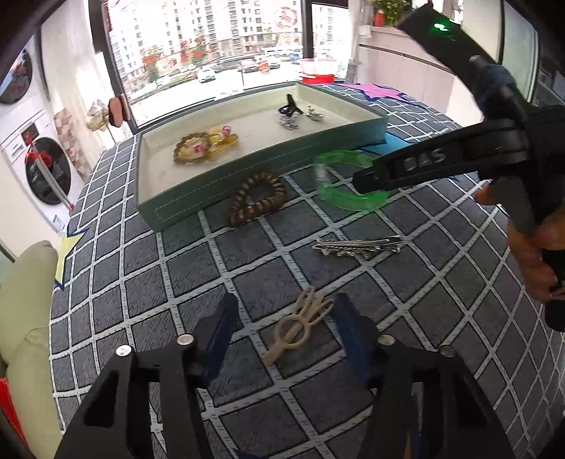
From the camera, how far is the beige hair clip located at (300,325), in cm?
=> About 11.7 cm
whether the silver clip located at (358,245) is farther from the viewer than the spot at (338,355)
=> Yes
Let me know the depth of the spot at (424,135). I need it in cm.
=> About 26.1 cm
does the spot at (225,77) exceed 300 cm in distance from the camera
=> No
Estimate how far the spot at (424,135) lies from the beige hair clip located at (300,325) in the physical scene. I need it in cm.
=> About 33.3 cm
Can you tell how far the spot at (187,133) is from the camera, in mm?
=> About 284 mm
